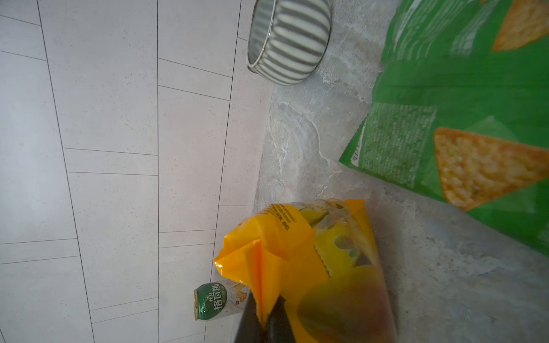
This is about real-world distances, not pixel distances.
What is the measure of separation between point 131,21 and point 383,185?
383mm

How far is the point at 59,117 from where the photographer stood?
0.284m

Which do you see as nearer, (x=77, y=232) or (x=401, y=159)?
(x=401, y=159)

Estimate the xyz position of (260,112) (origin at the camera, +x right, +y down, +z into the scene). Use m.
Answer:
(-0.010, -0.138, 0.396)

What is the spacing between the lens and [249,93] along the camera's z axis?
14.74 inches

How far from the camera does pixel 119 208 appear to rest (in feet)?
1.186

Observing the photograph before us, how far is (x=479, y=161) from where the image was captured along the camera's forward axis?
0.304 feet

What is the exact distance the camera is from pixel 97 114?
0.983 ft

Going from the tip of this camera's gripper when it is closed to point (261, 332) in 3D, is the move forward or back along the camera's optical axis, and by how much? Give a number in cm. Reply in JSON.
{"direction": "back", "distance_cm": 2.8}

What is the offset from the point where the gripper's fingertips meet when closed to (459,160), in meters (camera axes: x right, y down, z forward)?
(0.102, -0.062, 0.005)

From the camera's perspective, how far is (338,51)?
8.29 inches

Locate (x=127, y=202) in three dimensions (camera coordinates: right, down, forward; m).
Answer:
(-0.259, 0.031, 0.361)

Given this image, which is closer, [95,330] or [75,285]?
[75,285]

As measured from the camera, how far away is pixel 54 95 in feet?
0.898

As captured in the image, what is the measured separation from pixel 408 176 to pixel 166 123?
0.356 metres

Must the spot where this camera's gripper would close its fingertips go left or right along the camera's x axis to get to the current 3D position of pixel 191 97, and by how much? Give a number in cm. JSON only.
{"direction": "left", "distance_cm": 12.8}

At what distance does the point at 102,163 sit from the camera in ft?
1.067

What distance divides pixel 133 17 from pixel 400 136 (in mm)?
371

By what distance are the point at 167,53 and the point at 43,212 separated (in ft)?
1.044

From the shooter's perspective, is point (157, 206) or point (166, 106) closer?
point (166, 106)

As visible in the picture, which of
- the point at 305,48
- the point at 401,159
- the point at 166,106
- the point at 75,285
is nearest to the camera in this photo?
the point at 401,159

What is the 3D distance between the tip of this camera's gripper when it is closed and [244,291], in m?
0.359

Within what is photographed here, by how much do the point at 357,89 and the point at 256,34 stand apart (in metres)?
0.154

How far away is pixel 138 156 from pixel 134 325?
400mm

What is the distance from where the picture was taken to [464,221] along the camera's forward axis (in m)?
0.116

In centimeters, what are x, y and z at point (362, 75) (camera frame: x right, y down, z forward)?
(9.4, -9.7, 18.3)

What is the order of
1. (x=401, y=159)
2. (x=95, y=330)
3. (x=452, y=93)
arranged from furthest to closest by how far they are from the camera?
(x=95, y=330)
(x=401, y=159)
(x=452, y=93)
